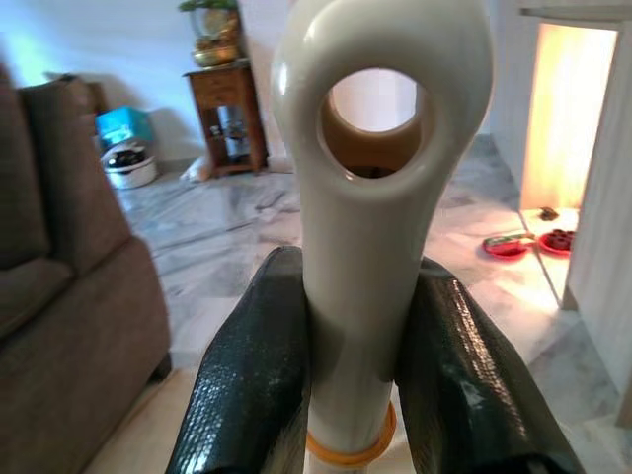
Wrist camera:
[request] What depth would a depth sensor at the camera report for the brown sofa located at x=69, y=325, in centimetres? Leave out the unit.
[reply] 79.7
[request] What depth would a depth sensor at the camera report for pixel x=368, y=393, in centimetres? Leave out the unit.
[reply] 8.5
[request] What depth would a depth sensor at the camera report for pixel x=617, y=236, in centimetres? Leave out the unit.
[reply] 85.2
